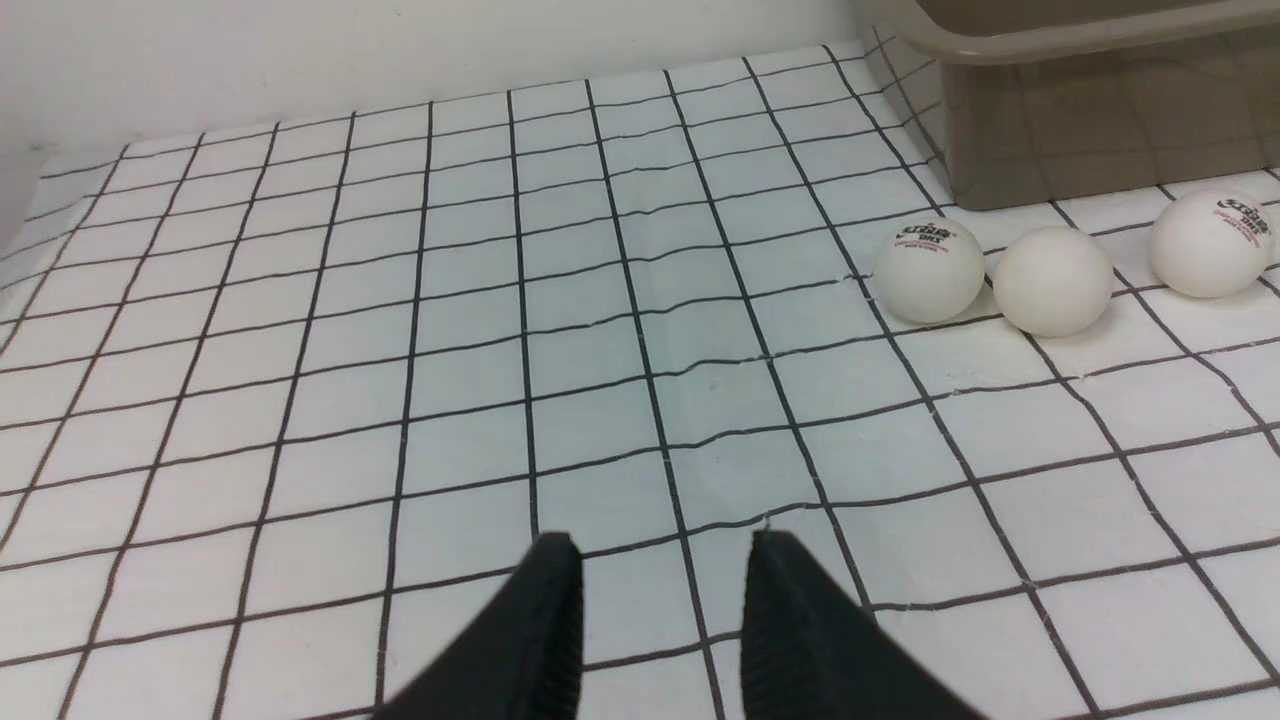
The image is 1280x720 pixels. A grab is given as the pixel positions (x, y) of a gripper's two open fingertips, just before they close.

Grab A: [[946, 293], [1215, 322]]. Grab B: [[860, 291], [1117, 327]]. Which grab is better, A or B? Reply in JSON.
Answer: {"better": "B", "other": "finger_hits_object"}

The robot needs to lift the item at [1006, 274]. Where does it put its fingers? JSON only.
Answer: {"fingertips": [[975, 341], [991, 270]]}

